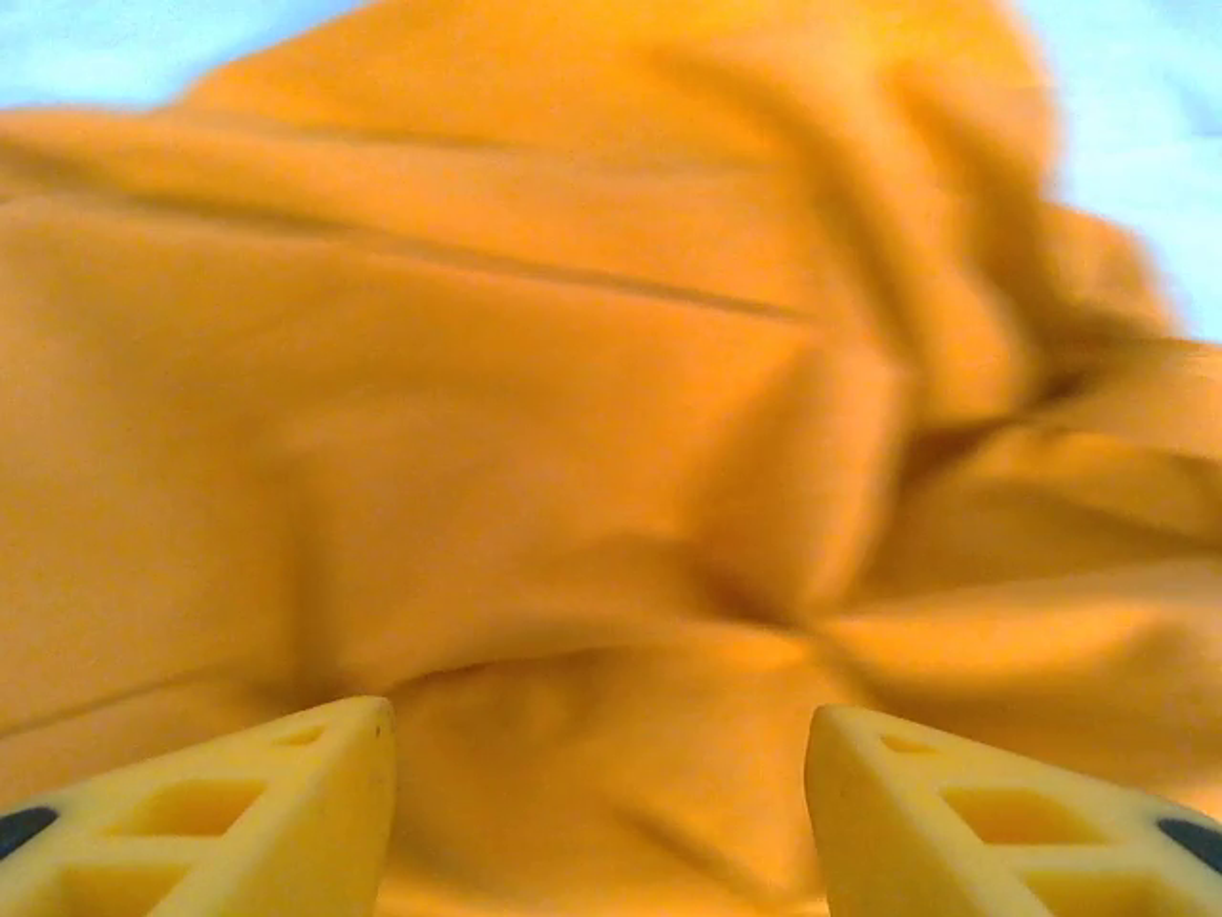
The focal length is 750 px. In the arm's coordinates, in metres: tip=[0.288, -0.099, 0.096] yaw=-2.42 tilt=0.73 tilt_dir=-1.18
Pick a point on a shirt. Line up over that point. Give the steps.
Shirt: at (575, 383)
Where the gripper would land: (510, 695)
Offset right in the image ≈ 0.014 m
Offset up in the image ≈ 0.072 m
Image right, in the arm's axes = (cos(yaw), sin(yaw)) = (cos(-2.42), sin(-2.42)) = (-0.751, -0.661)
Image up, in the arm's axes = (-sin(yaw), cos(yaw)) = (0.661, -0.751)
Move = offset right · image right + offset up · image up = 0.014 · (-0.751, -0.661) + 0.072 · (0.661, -0.751) = (0.037, -0.063) m
Goal = tip + move = (0.288, -0.099) + (0.037, -0.063) = (0.325, -0.162) m
Distance to move = √(0.037² + (-0.063)²) = 0.073 m
Lined up before moving (within 0.02 m)? 0.073 ≥ 0.02, so no
